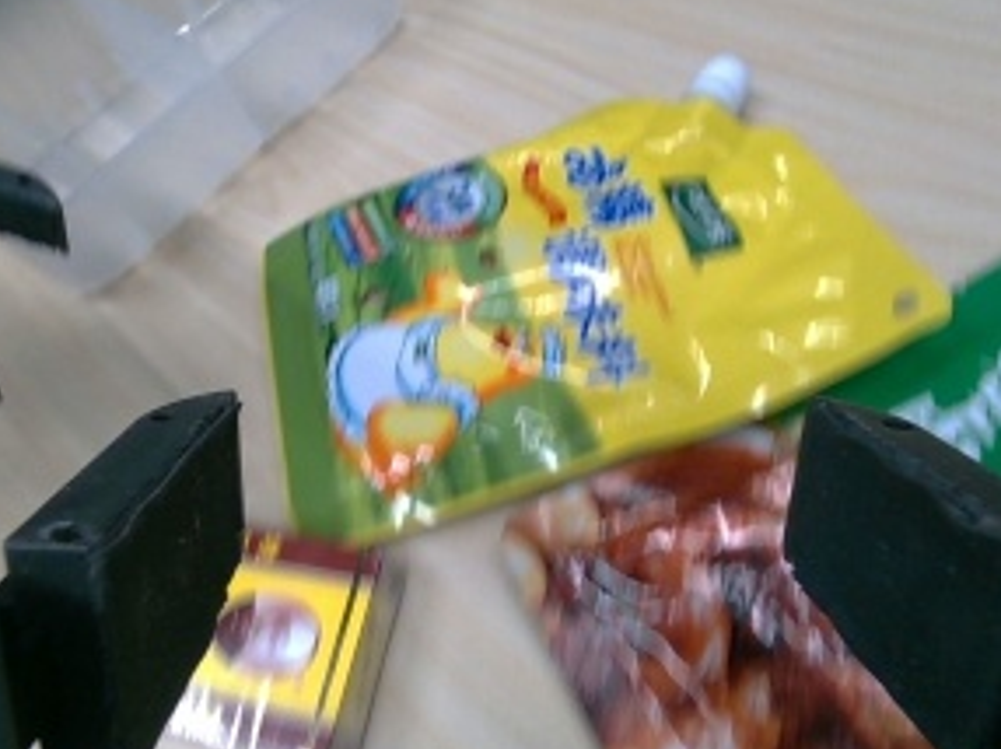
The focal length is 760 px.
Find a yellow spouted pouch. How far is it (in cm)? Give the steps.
Location: (575, 288)
Opposite edges: (277, 396), (855, 203)
Span in the image = sqrt((855 - 277)^2 + (396 - 203)^2) = 609 px
True span: about 20.0 cm
Depth = focal length * true span / span in the image = 760 * 20.0 / 609 = 25.0 cm
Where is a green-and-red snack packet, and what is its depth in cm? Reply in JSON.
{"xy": [698, 642], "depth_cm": 19.2}
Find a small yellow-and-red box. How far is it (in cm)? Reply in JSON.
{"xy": [285, 649], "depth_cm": 20.6}
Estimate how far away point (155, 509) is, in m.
0.07
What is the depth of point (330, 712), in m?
0.19
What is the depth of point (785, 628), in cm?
18.8
